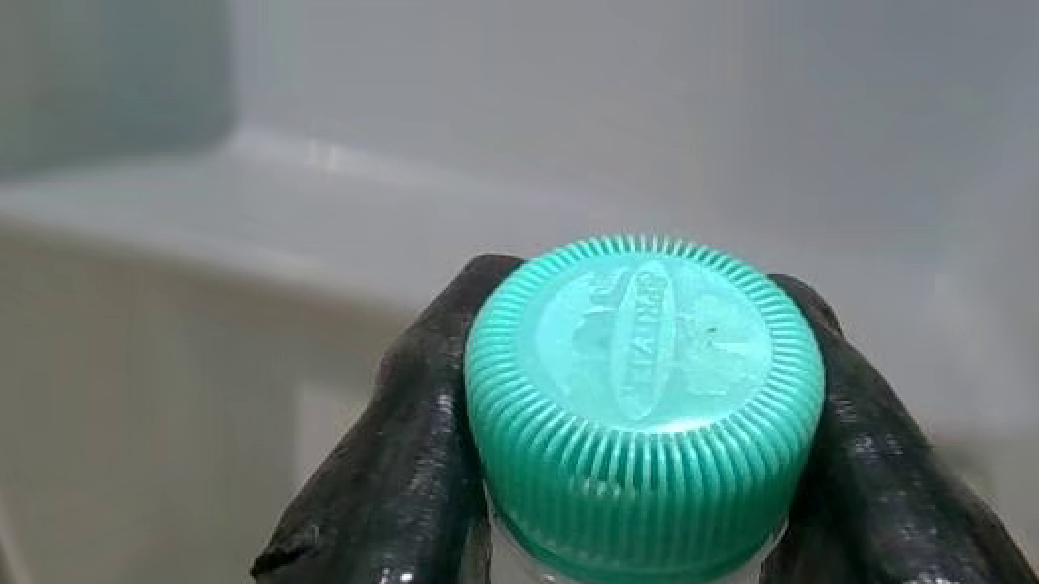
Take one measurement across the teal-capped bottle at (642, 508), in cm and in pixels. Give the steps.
Physical size ~ 2.5 cm
Opposite edges: (493, 508), (787, 508)
Size in the image = 787 - 493 = 294 px
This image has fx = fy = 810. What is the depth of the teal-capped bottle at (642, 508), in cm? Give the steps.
Distance = focal length * physical size / size in the image = 810 * 2.5 / 294 = 6.9 cm
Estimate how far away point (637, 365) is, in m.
0.069
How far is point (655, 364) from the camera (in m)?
0.069
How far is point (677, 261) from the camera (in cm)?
7.9
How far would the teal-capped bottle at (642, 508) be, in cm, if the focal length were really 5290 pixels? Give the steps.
Distance = focal length * physical size / size in the image = 5290 * 2.5 / 294 = 45.0 cm
